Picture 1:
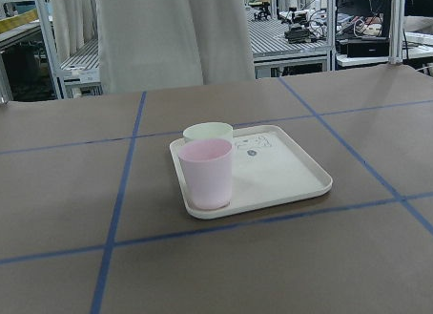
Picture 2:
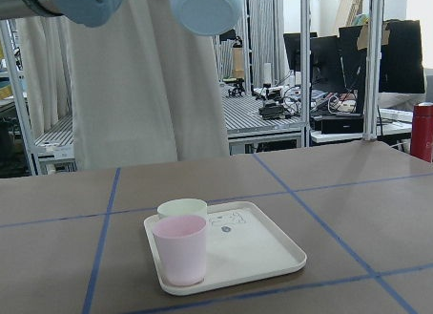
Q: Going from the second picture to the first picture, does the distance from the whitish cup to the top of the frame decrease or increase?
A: decrease
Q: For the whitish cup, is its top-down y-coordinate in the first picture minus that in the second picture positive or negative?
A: negative
